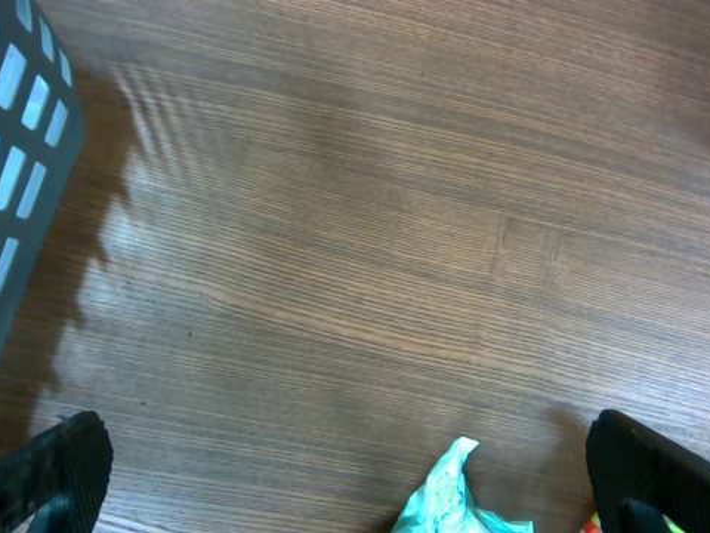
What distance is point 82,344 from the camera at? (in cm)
26.3 cm
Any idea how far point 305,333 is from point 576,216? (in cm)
18.6 cm
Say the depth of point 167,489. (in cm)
26.1 cm
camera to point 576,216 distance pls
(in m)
0.306 m
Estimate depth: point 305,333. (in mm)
278 mm
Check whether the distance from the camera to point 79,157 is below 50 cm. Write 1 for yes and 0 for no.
1
